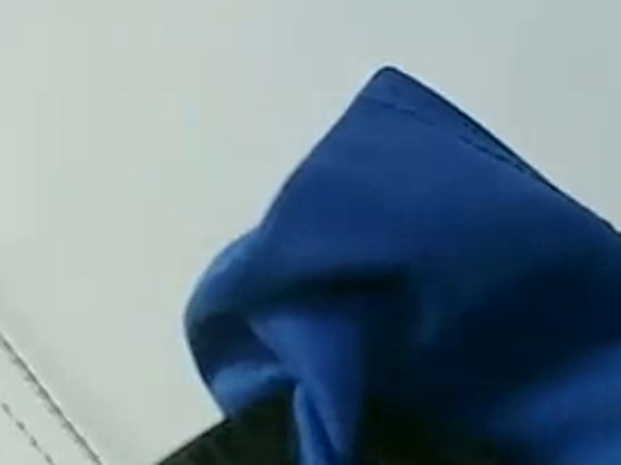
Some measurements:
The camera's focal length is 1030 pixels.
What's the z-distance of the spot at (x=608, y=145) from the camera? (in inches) Approximately 22.3 inches.
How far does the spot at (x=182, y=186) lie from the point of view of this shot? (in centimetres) Estimated at 61.2 centimetres.
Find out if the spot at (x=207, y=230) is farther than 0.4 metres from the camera Yes
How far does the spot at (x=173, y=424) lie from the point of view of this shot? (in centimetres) Its depth is about 62.9 centimetres.
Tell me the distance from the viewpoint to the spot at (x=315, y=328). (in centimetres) The camera is 12.7 centimetres from the spot at (x=315, y=328).
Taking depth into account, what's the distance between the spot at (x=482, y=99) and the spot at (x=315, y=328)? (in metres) Around 0.469 metres.
